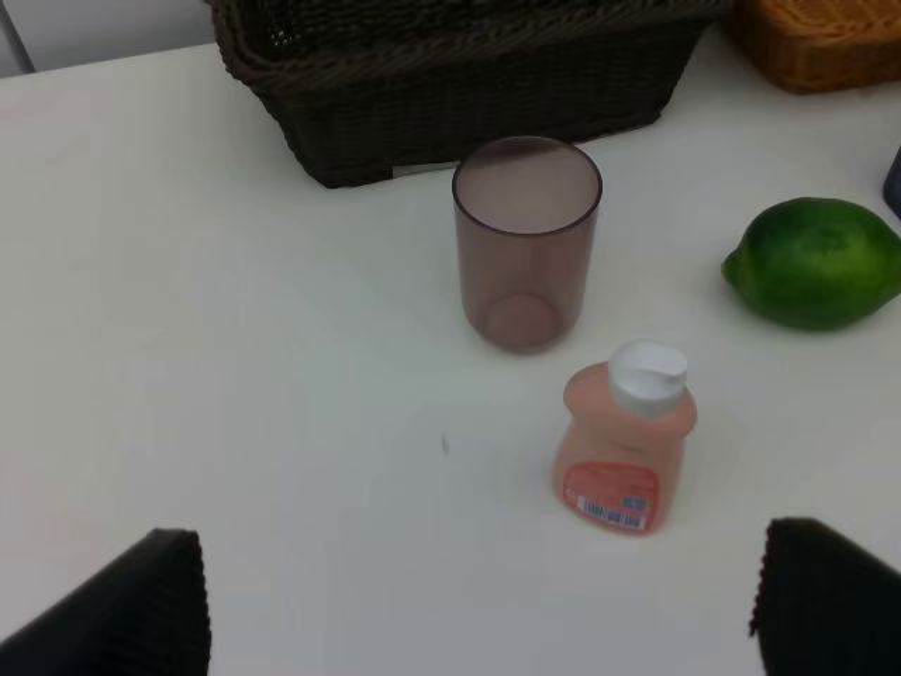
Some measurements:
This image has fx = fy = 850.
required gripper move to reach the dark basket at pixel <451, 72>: 0.005 meters to the left, 0.027 meters up and 0.392 meters forward
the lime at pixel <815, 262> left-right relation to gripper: right
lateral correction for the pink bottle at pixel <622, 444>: right
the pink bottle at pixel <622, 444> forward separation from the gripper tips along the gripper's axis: 0.188 meters
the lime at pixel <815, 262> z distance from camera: 0.422 meters
